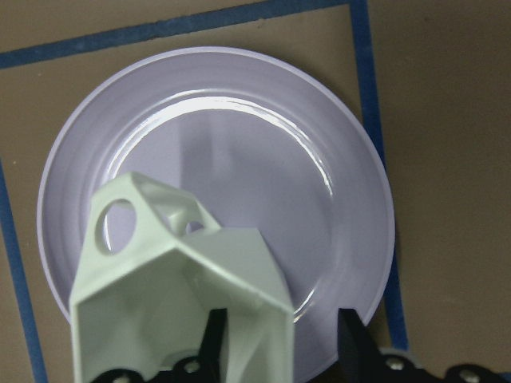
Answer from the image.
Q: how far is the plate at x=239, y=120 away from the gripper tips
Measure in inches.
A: 4.6 in
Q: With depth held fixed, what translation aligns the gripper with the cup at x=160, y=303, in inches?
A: 2.3 in to the left; 0.1 in up
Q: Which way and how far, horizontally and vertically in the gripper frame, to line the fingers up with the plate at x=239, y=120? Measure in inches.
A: 0.9 in to the left; 3.7 in up
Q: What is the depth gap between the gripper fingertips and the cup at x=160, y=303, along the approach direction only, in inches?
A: 0.6 in
